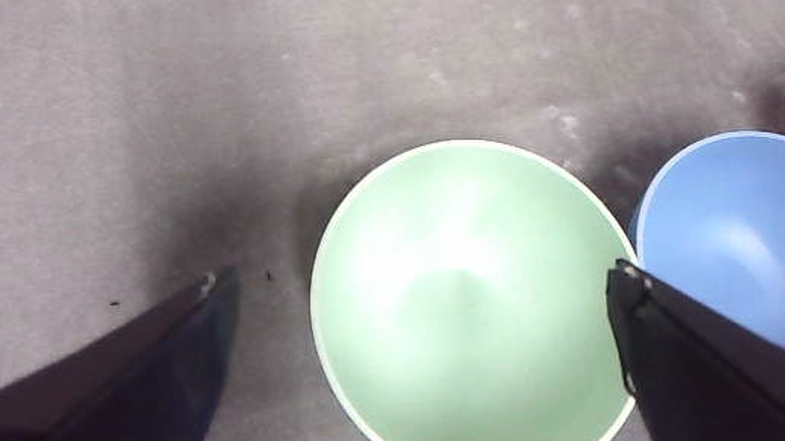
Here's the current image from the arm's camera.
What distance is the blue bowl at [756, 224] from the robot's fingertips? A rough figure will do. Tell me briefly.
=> Roughly 329 mm.
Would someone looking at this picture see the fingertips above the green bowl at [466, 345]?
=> Yes.
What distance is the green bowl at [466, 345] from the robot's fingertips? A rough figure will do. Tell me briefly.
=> Roughly 233 mm.
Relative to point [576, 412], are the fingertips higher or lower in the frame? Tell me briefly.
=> In the frame, the fingertips appear higher than point [576, 412].
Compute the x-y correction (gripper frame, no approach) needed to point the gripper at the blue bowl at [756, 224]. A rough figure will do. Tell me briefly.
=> You'd move 191 mm to the right and 111 mm down.
